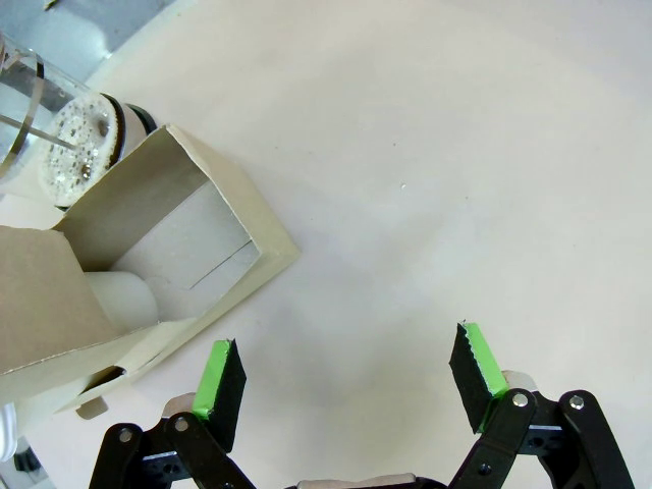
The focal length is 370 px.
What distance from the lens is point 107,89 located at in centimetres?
27.8

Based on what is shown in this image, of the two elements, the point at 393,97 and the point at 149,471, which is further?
the point at 393,97

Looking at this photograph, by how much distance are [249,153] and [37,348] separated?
189 millimetres

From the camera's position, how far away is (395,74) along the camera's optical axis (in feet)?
0.787

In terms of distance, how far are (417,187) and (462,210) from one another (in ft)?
0.108

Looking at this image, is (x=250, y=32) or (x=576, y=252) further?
(x=250, y=32)

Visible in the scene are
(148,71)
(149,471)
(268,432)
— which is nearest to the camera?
(149,471)

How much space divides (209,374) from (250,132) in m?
0.190

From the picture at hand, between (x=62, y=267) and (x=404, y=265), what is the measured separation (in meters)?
0.201

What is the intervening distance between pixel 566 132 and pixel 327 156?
0.177 m

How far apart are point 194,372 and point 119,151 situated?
0.164m

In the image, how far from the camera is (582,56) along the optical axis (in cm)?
21.8

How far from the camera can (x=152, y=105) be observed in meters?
0.268

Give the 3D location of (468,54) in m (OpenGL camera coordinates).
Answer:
(0.105, 0.144, -0.232)

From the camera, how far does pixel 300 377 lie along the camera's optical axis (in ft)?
0.787

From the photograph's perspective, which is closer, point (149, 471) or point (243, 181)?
point (149, 471)

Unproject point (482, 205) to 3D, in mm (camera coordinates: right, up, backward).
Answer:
(103, 29, -227)

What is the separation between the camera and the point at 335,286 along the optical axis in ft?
0.785

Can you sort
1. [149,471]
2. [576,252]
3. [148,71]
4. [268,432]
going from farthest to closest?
[148,71]
[268,432]
[576,252]
[149,471]

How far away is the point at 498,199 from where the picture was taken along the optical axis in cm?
22.6

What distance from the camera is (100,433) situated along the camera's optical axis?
0.864 feet

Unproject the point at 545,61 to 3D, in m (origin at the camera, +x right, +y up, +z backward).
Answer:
(0.169, 0.145, -0.223)

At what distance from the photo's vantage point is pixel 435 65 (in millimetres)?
236
